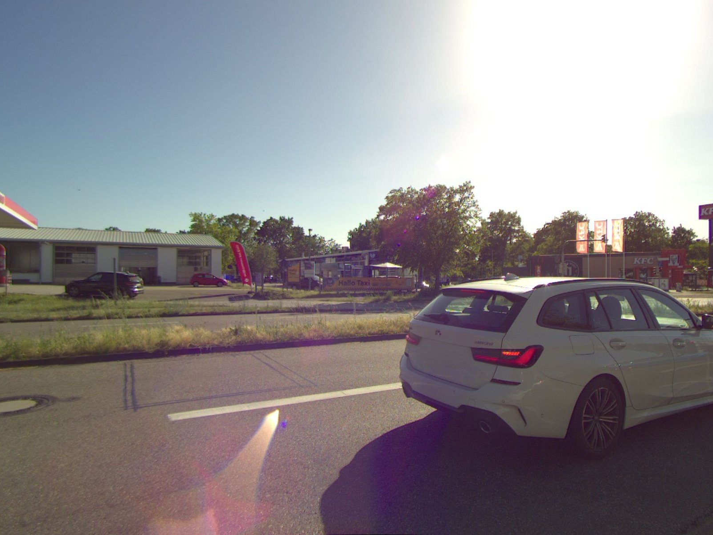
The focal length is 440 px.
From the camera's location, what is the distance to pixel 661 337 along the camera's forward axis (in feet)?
13.2

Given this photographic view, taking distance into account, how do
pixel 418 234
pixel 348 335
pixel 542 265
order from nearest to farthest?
pixel 348 335 → pixel 418 234 → pixel 542 265

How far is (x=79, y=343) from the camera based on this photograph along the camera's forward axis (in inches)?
296

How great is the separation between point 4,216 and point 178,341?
1454 inches

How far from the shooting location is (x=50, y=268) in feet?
158

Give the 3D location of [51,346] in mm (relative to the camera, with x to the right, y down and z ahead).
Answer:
(-4933, 1229, 7348)

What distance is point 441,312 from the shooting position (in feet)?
12.6

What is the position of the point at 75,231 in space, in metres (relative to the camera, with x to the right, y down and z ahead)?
(-32.57, -4.02, 52.70)

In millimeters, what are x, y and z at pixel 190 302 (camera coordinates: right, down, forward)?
(-8778, 1788, 23829)

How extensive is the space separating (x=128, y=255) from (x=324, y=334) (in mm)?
49344

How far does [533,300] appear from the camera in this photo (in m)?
3.55

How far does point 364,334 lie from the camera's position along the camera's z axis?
31.9 feet

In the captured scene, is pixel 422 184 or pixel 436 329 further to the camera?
pixel 422 184

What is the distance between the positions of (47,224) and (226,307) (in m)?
48.2

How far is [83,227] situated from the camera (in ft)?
187

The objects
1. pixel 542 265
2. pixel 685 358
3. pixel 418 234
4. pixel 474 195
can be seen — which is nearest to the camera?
pixel 685 358

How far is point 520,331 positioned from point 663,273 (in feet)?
270

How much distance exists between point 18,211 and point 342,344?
118 ft

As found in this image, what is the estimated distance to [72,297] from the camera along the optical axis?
2610 cm

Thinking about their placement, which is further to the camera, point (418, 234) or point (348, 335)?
point (418, 234)

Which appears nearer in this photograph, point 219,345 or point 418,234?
point 219,345

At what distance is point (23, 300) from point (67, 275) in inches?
1245

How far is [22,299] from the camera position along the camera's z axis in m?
24.5
